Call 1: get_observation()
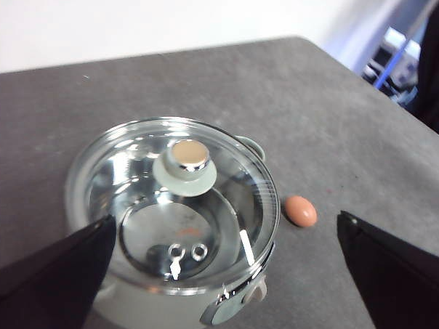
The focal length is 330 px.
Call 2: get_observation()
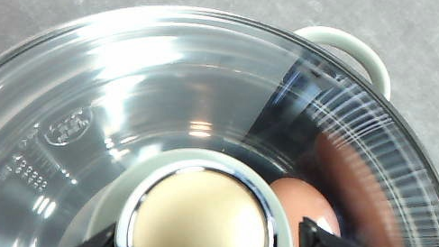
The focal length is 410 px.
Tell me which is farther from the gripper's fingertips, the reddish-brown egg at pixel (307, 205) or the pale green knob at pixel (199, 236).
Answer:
The reddish-brown egg
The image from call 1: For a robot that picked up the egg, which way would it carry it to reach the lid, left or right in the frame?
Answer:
Left
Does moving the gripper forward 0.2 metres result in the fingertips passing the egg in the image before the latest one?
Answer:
No
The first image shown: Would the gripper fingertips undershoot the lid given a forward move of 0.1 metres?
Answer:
Yes
